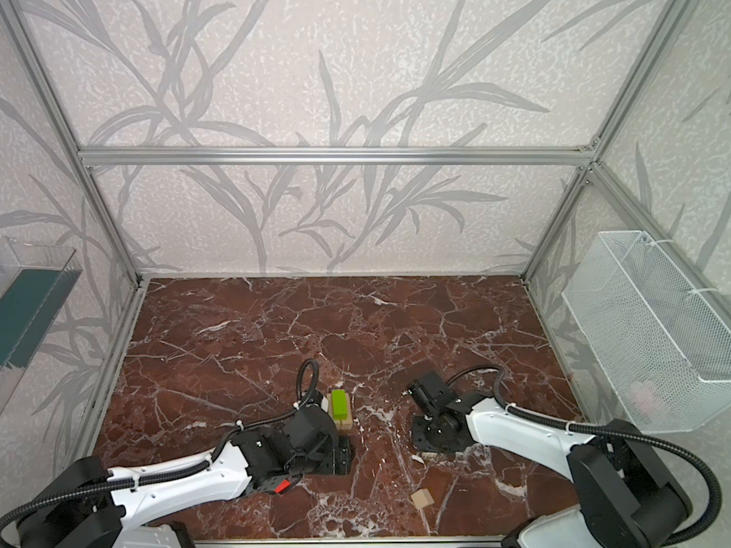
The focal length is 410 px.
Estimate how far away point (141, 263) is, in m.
1.243
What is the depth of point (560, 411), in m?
0.967
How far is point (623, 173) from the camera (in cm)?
91.2
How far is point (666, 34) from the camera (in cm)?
76.8
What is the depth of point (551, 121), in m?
0.930
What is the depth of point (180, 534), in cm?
65.7
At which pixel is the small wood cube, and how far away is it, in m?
(422, 499), 0.829 m
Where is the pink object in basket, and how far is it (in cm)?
(640, 394), 76.4 cm
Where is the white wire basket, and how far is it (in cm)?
(685, 377), 61.3 cm
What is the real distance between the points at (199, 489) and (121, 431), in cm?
51.2
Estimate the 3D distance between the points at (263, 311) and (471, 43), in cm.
77.7
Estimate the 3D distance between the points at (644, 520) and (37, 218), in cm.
110.3
